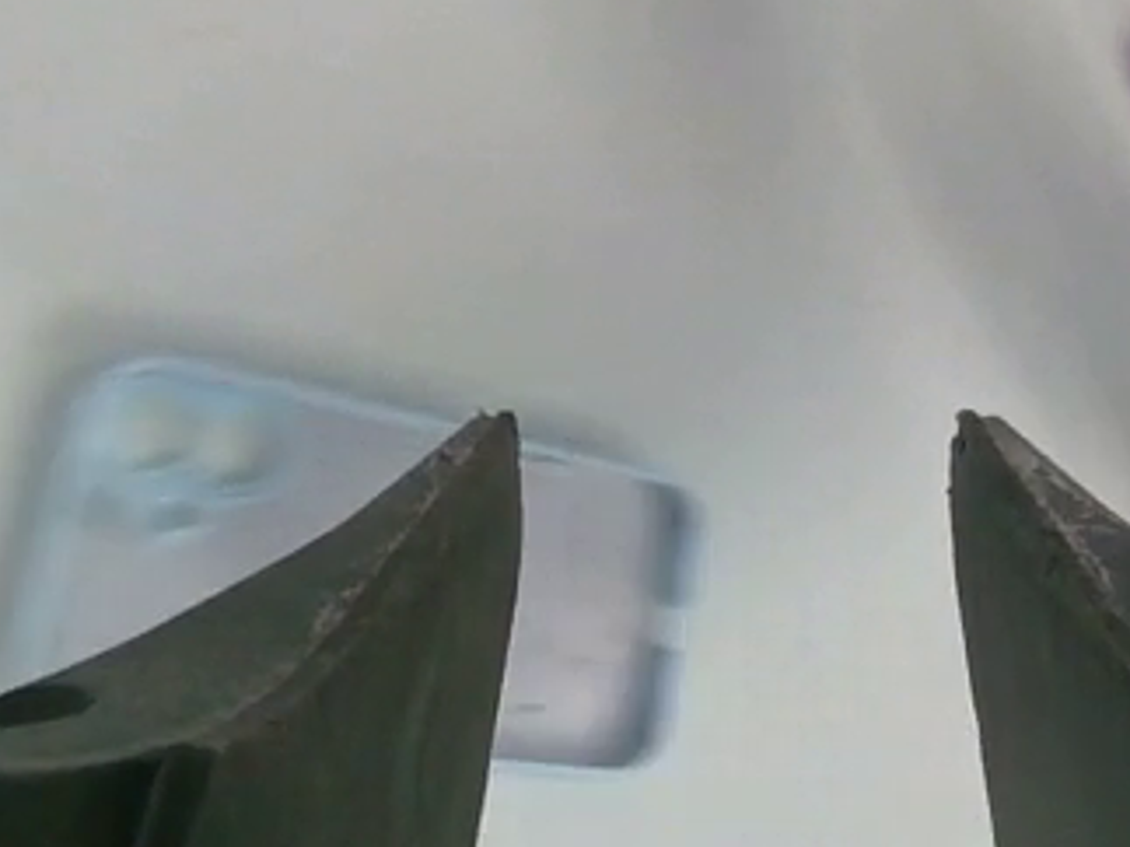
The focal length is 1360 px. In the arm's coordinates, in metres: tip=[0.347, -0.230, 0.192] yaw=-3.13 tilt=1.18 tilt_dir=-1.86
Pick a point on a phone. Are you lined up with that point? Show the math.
Phone: pixel (194, 474)
Spot straight below the gripper: (266, 486)
Gap right in the image ≈ -0.015 m
Gap up in the image ≈ 0.002 m
Image right, in the arm's axes = (cos(yaw), sin(yaw)) = (cos(-3.13), sin(-3.13)) = (-1.000, -0.012)
Image up, in the arm's axes = (-sin(yaw), cos(yaw)) = (0.012, -1.000)
Move = gap right × image right + gap up × image up = -0.015 × (-1.000, -0.012) + 0.002 × (0.012, -1.000) = (0.015, -0.002) m
Target = tip + move = (0.347, -0.230) + (0.015, -0.002) = (0.362, -0.232) m
Length of the move = √(0.015² + (-0.002)²) = 0.015 m
Lined up (within 0.02 m)? 0.015 < 0.02, so yes
